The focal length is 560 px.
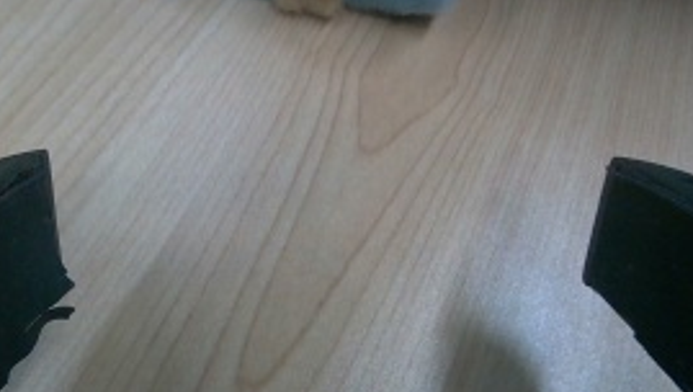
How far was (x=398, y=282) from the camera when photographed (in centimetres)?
11.7

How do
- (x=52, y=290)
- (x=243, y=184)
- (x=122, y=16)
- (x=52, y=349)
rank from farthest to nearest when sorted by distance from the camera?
(x=122, y=16)
(x=243, y=184)
(x=52, y=349)
(x=52, y=290)

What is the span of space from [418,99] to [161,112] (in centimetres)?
6.4

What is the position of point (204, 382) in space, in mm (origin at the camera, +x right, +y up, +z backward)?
(-26, -34, -101)

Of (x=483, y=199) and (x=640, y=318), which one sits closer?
(x=640, y=318)

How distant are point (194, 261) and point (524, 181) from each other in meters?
0.076

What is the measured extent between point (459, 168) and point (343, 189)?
0.028 m

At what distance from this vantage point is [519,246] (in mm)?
125

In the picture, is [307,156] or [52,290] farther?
[307,156]

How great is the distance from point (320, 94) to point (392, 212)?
1.42 inches

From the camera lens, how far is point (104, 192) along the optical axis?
11.7 cm

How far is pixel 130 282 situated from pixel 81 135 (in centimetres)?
4.0

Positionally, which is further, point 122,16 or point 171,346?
point 122,16

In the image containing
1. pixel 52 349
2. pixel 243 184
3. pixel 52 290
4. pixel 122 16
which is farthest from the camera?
pixel 122 16

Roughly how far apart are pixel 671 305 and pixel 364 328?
0.165 feet

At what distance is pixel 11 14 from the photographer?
13.9 centimetres

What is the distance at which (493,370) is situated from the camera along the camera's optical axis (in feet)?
0.363

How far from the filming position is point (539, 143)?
0.140m

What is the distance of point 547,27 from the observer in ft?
0.533

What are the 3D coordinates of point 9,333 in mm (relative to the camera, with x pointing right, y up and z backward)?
(-44, -18, -69)

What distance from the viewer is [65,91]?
129 mm

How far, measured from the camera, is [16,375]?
96mm

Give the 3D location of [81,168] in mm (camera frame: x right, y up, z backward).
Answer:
(-60, 6, -119)
